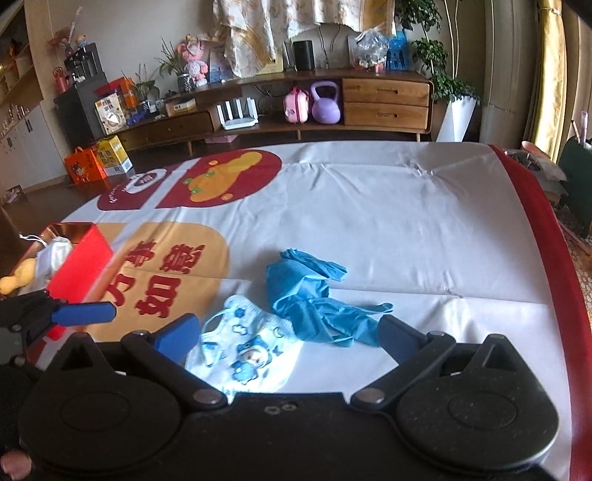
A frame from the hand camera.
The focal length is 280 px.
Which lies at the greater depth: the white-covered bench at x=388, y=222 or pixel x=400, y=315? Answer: white-covered bench at x=388, y=222
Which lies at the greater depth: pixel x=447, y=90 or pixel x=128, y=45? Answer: pixel x=128, y=45
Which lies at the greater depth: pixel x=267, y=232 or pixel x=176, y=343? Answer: pixel x=267, y=232
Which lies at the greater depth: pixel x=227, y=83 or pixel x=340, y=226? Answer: pixel x=227, y=83
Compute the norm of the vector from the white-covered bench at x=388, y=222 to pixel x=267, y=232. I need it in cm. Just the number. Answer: 16.4
